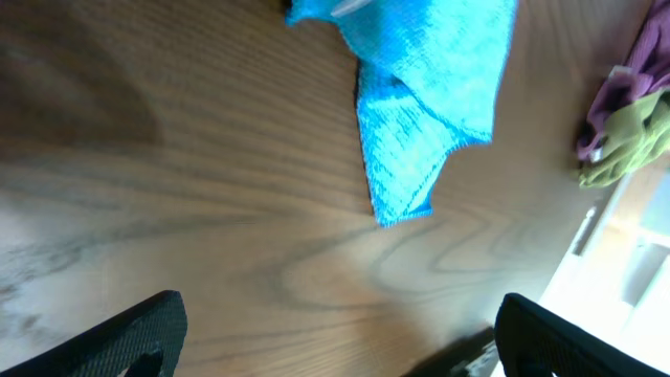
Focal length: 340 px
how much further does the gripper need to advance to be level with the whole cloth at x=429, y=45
roughly 9.0 cm
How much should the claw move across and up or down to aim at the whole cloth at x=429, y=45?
right 4.1 cm, up 6.3 cm
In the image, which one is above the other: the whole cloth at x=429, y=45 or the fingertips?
the whole cloth at x=429, y=45
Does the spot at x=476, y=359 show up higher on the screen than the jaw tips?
no
